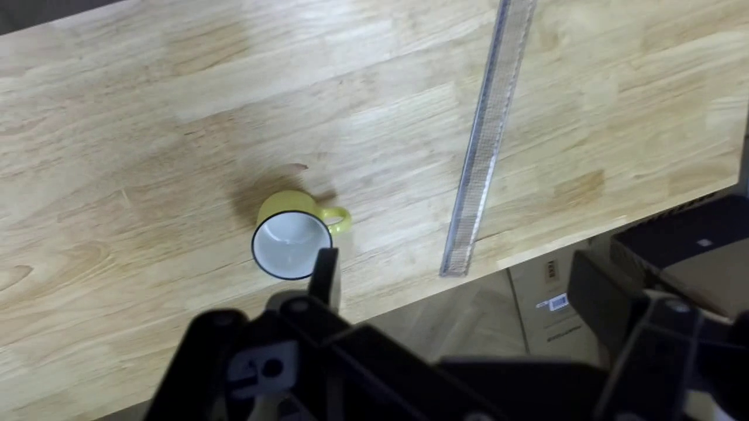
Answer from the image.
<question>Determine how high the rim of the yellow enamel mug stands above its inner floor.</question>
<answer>78 millimetres</answer>
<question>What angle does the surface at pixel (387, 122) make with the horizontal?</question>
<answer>0 degrees</answer>
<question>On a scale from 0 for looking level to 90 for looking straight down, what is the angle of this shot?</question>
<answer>63 degrees</answer>
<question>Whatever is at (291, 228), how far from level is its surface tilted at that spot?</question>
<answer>5 degrees</answer>
